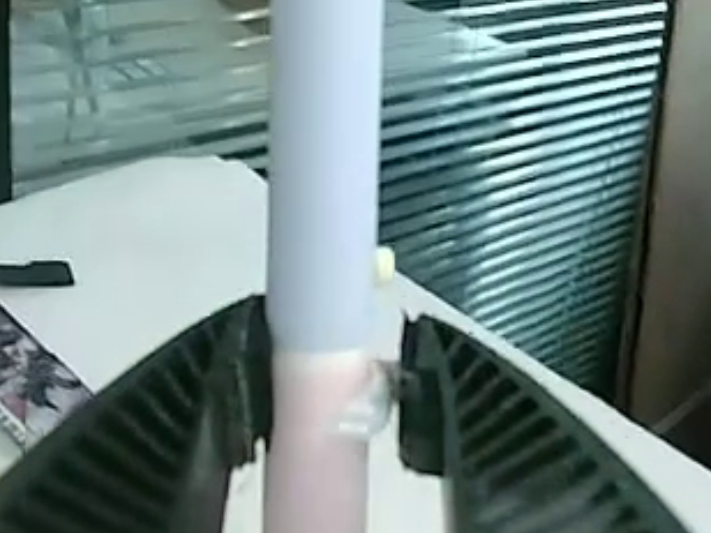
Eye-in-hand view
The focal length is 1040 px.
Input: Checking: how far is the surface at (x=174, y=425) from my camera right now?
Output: It's roughly 4.2 in from the lens.
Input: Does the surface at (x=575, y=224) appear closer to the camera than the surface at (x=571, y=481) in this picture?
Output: no
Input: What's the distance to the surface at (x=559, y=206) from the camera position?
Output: Maybe 43.7 in.
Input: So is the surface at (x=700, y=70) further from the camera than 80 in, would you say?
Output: no
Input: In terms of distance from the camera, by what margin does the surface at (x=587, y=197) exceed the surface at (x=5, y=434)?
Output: It's 25.1 in deeper.
